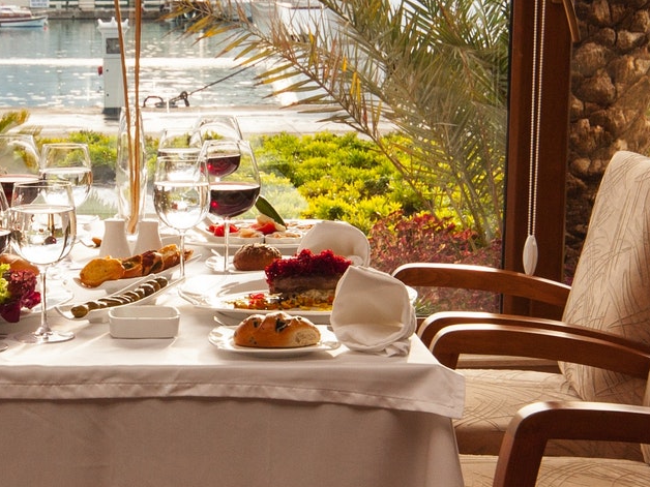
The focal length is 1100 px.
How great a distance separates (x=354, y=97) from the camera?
2767 millimetres

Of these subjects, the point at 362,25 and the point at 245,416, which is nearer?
the point at 245,416

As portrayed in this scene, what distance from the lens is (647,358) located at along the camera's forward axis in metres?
2.08

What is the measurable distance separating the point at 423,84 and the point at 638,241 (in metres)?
0.80

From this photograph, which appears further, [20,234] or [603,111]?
[603,111]

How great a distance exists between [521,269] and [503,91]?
0.44 meters

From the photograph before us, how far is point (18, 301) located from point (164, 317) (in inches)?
8.1

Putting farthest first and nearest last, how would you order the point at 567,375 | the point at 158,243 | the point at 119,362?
the point at 567,375 → the point at 158,243 → the point at 119,362

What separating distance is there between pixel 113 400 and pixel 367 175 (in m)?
1.50

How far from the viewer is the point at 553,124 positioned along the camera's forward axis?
279cm

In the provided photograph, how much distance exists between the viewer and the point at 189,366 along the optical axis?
143 centimetres

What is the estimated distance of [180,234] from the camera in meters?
1.84

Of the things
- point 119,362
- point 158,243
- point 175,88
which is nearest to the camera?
point 119,362

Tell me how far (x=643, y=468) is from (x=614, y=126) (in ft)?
3.54

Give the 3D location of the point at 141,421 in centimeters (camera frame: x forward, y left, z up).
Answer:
(146, 24, -23)

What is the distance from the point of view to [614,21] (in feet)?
9.15

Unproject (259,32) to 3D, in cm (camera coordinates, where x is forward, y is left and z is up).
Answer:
(271, 16, 52)

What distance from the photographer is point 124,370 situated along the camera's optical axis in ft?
4.66

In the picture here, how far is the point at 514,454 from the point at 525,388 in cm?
75

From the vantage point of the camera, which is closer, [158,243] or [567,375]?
[158,243]

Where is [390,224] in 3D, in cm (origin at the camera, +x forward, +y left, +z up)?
(287, -16, 5)

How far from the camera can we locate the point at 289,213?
283 cm

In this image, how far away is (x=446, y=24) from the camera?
275 cm
